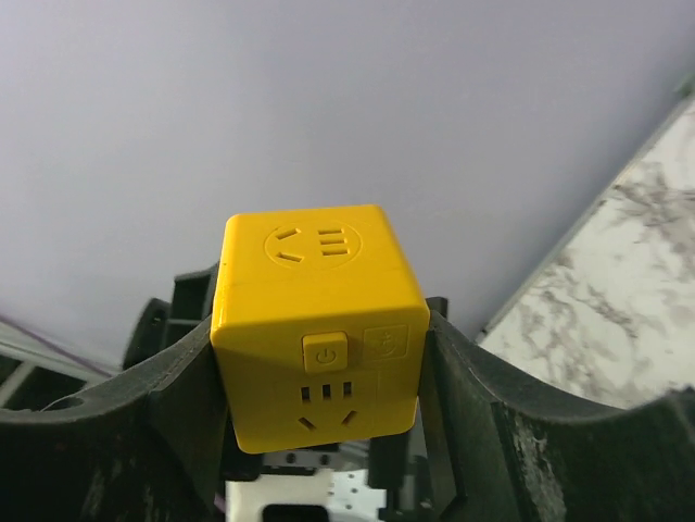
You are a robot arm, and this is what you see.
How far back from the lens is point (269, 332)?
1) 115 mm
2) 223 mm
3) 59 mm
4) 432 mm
1
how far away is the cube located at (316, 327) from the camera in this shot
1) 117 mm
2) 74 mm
1
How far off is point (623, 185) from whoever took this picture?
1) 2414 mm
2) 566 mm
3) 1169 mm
2
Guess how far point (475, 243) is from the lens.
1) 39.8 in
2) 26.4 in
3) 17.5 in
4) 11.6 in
2
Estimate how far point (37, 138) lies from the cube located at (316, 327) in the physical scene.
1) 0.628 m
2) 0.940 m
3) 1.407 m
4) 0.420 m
1
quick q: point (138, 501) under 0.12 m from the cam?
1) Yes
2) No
1
